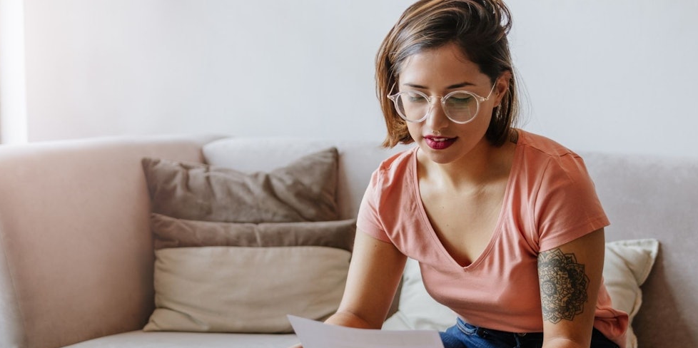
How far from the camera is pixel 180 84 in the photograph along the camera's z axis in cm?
297

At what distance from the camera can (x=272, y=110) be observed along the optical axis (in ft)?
9.32

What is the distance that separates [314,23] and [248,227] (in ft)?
2.59

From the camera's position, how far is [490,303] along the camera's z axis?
1.40m

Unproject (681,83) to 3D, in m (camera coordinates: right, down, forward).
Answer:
(0.87, -0.24, 2.26)

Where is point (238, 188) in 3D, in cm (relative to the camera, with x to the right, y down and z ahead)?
(-30, 4, 233)

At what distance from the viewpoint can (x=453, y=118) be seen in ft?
4.38

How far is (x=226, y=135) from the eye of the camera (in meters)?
2.88

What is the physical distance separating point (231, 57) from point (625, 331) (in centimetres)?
180

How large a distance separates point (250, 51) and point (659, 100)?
4.23ft

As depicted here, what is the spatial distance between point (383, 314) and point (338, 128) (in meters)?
1.28

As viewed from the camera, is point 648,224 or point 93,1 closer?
point 648,224

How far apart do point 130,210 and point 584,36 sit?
4.32 feet

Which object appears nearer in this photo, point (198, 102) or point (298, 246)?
point (298, 246)

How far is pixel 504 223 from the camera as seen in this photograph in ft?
4.53

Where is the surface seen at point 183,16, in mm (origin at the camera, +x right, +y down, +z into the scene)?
(-557, -533, 2933)

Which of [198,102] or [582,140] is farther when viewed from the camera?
[198,102]

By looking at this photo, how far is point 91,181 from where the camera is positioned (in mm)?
2248

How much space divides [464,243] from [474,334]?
0.53 feet

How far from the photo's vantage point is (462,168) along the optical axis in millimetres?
1484

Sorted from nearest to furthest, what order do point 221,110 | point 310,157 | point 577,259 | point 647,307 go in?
point 577,259 → point 647,307 → point 310,157 → point 221,110

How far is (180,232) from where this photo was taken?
227cm

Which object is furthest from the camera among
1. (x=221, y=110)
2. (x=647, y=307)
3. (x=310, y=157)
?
(x=221, y=110)
